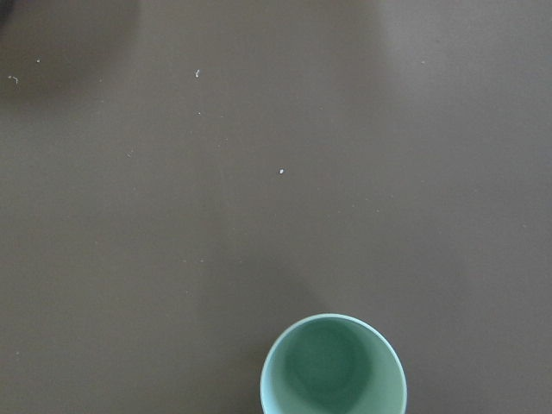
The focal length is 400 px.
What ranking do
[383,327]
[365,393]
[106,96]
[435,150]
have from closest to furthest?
[365,393] → [383,327] → [435,150] → [106,96]

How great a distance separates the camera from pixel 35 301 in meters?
0.31

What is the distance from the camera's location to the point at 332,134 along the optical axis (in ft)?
1.06

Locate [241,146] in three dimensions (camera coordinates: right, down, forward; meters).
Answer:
(-0.028, -0.051, 0.325)

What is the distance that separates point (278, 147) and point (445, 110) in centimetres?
13.7

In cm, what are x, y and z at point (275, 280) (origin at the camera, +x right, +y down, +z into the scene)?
(-0.1, 5.4, 30.3)

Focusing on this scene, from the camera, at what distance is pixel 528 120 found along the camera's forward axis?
31.5 centimetres

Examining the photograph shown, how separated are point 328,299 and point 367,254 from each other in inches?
1.77

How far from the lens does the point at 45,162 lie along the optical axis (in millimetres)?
333

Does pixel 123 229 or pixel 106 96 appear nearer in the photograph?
pixel 123 229

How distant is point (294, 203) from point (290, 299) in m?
0.07

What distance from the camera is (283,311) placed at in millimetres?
298

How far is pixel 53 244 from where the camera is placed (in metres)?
0.32

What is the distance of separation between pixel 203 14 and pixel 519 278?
0.33 m

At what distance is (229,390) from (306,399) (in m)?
0.06

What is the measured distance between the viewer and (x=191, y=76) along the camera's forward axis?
0.34m

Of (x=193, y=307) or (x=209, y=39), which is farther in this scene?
(x=209, y=39)

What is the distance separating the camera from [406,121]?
0.32m

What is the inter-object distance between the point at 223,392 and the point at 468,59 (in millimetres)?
324

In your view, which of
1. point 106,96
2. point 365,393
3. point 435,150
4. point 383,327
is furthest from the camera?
point 106,96

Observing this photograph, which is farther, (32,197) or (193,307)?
(32,197)

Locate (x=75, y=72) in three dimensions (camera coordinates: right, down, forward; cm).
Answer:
(-17.5, -11.9, 34.8)

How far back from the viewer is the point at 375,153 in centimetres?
31.7
